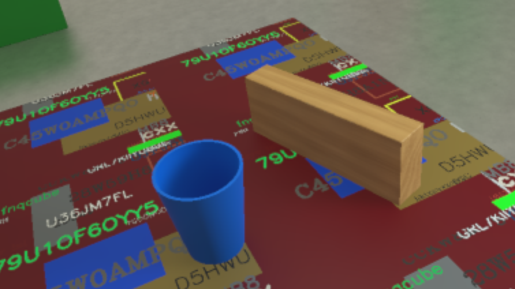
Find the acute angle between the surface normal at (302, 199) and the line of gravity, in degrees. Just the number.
0
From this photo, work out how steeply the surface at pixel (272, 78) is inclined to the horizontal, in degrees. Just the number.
0
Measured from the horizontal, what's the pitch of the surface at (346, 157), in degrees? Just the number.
90
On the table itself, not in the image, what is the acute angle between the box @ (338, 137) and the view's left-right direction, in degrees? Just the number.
46
